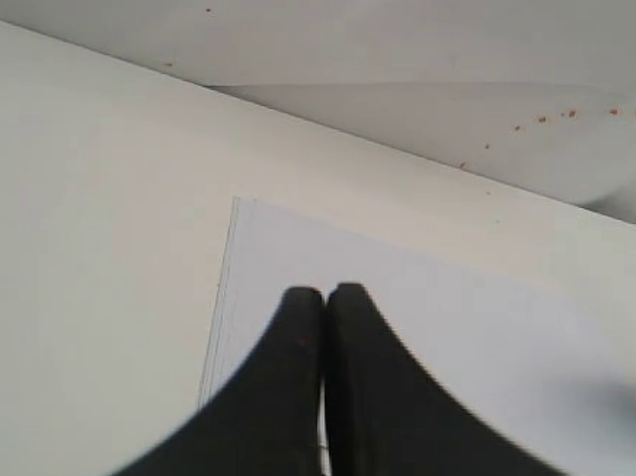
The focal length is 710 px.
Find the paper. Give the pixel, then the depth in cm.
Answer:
[438,325], 52.1 cm

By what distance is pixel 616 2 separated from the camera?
615 mm

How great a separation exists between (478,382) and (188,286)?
20.2cm

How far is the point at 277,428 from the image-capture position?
2.96 inches

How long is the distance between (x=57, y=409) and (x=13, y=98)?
282 mm

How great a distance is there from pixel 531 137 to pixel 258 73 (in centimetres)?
28.7

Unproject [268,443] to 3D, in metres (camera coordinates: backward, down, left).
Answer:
(-0.072, 0.020, 0.005)

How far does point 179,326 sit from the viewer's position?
0.422 meters

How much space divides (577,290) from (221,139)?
1.113 ft

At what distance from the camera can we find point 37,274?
0.412 m

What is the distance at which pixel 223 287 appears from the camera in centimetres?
46.3

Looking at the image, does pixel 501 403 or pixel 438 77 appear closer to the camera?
pixel 501 403

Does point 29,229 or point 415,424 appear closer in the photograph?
point 415,424

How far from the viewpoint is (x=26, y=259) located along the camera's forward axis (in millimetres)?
417

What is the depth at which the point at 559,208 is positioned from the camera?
77.1 cm

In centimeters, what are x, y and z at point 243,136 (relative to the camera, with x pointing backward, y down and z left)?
(-63.0, -9.0, 6.6)

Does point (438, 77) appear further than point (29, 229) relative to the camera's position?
Yes

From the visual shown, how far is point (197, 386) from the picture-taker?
394 mm
